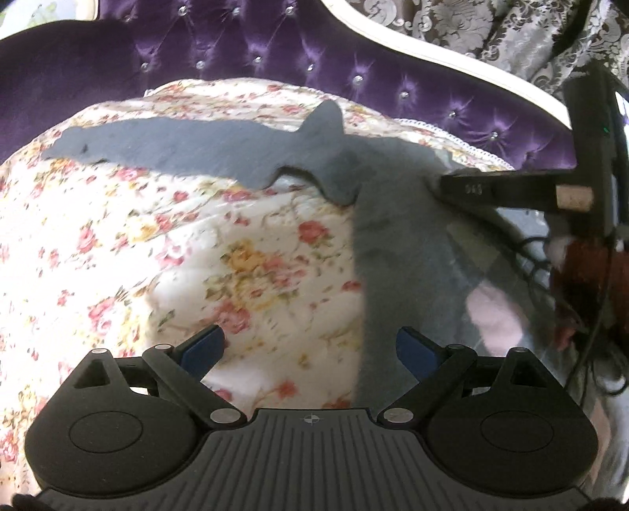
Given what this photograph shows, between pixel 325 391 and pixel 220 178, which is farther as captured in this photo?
pixel 220 178

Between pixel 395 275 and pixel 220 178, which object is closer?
pixel 395 275

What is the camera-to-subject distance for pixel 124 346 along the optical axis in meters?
0.133

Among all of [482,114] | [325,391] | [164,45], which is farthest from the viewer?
[482,114]

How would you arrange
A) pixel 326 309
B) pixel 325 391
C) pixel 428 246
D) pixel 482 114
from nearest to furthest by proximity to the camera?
pixel 325 391 < pixel 326 309 < pixel 428 246 < pixel 482 114

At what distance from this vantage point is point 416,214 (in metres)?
0.244

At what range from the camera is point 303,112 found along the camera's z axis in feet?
1.197

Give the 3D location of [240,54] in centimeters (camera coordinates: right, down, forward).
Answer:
(-12.7, -37.6, 42.0)

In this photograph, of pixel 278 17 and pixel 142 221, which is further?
pixel 278 17

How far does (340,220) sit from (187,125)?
0.643ft

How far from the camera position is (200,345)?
111 millimetres

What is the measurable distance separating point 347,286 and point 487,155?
1.481 feet

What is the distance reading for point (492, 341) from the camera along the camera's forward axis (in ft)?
0.542

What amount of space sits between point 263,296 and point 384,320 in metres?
0.073

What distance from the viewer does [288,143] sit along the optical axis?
10.54 inches

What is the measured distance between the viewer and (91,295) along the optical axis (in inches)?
5.88

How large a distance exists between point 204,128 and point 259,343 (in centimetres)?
23.3

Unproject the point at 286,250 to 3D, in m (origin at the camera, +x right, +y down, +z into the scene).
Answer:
(-0.016, -0.008, 0.197)

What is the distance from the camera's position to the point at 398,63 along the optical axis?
422 mm

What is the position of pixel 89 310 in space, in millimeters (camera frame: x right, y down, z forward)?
(-139, 30, 143)

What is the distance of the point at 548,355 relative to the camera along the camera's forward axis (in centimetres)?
16.3

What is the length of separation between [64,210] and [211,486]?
0.248 m

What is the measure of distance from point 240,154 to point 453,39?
0.488 metres
